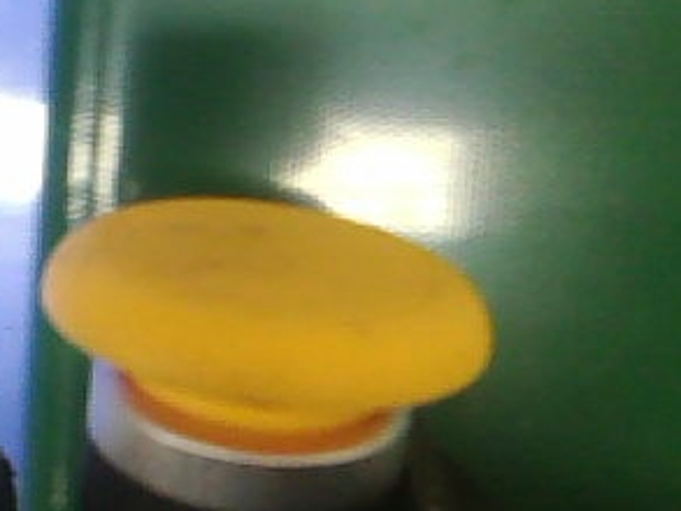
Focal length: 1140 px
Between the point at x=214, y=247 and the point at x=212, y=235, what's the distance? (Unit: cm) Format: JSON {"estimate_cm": 0.3}
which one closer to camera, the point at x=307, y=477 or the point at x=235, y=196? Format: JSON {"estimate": "point at x=307, y=477"}
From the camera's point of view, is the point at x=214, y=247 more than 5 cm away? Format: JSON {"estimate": true}
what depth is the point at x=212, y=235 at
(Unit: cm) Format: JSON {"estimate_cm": 12.1}
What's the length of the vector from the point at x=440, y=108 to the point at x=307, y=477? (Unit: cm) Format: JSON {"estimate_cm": 7.2}
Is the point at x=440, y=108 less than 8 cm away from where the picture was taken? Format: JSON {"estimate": false}
